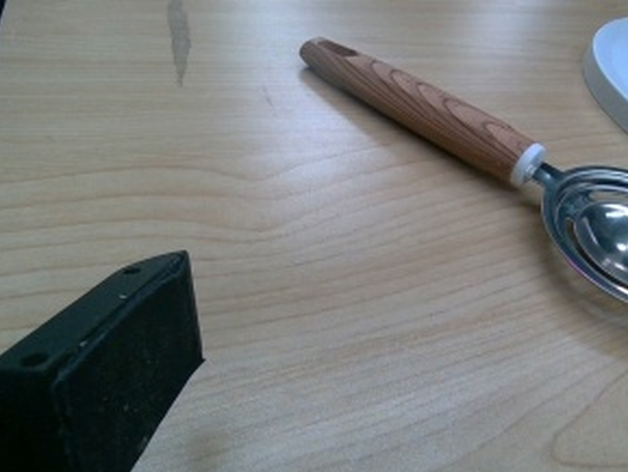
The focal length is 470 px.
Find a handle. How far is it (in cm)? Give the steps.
Location: (463, 131)
Edges: (402, 122), (425, 83)
Size in pixels = √((425 − 402)² + (122 − 83)²) = 45 px
True size ≈ 1.9 cm
Depth = focal length × true size / size in pixels = 470 × 1.9 / 45 = 19.8 cm
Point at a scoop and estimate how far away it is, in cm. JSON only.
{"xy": [626, 222], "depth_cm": 16.7}
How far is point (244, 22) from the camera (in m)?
0.24
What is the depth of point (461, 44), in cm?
26.9
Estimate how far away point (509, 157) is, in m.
0.17
